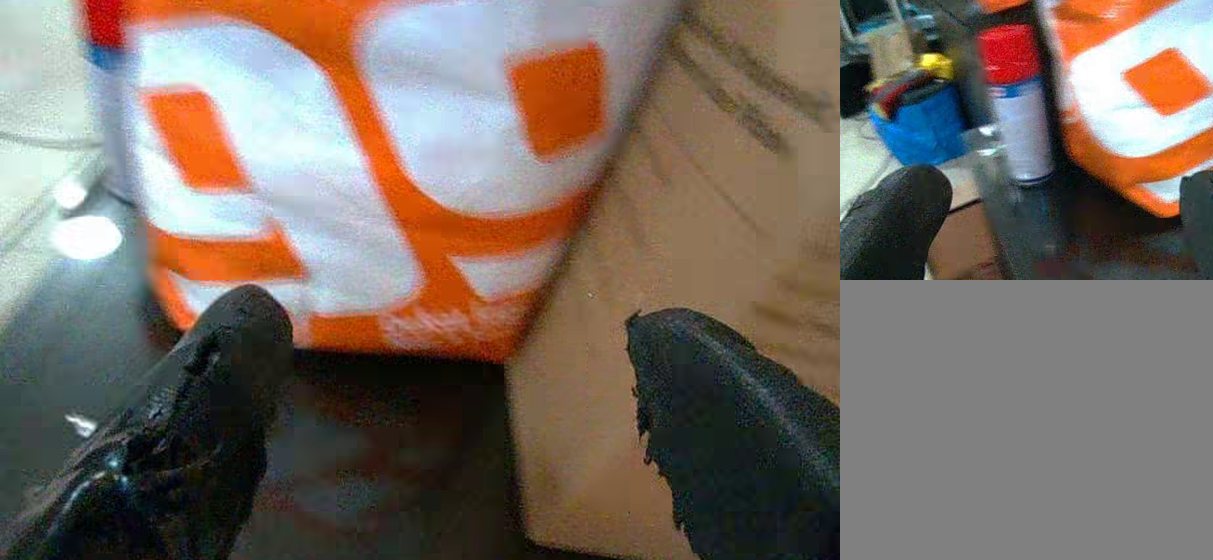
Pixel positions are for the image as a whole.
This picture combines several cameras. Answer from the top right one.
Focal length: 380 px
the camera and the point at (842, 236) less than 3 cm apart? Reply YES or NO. NO.
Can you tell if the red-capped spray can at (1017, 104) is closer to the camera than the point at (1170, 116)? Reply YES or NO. NO.
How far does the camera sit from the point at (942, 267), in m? 0.87
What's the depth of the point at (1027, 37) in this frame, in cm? 40
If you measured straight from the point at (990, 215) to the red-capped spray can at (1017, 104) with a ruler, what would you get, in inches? 6
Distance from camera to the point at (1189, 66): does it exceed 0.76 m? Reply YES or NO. NO.
